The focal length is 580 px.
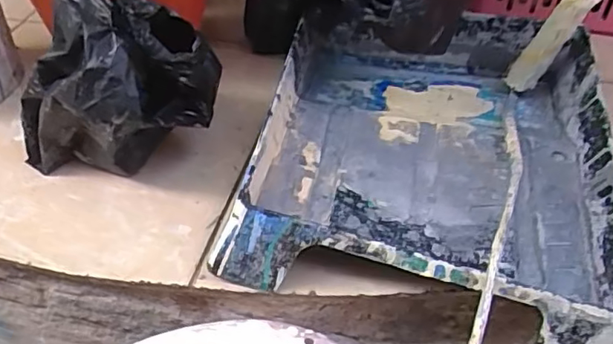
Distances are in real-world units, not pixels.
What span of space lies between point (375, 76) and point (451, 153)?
6.62 inches

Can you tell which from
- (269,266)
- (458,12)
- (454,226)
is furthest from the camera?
(458,12)

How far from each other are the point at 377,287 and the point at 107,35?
0.29 meters

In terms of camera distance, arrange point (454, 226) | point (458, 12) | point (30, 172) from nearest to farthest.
point (454, 226) < point (30, 172) < point (458, 12)

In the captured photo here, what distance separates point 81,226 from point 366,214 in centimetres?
25.3

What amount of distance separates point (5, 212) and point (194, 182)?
0.18 meters

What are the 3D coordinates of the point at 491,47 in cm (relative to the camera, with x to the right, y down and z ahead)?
(20.4, -13.7, 67.6)

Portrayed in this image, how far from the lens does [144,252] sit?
48.1 centimetres

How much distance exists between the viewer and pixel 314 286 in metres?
0.46

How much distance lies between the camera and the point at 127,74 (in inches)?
17.91

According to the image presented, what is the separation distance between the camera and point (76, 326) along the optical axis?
0.53 metres

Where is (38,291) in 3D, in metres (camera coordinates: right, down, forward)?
(-0.247, 0.110, 0.508)

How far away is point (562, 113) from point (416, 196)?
218mm

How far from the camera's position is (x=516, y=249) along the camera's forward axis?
0.48m

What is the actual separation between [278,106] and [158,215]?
0.15 m

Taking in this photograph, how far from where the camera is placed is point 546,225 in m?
0.51

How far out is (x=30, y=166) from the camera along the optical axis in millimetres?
555

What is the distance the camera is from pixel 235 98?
65.5 cm

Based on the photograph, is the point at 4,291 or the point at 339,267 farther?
the point at 4,291

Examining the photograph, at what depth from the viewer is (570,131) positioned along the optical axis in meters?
0.60

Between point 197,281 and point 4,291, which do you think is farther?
point 4,291

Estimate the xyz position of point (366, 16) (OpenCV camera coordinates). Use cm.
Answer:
(5.2, -13.8, 53.1)

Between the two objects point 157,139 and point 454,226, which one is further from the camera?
point 157,139
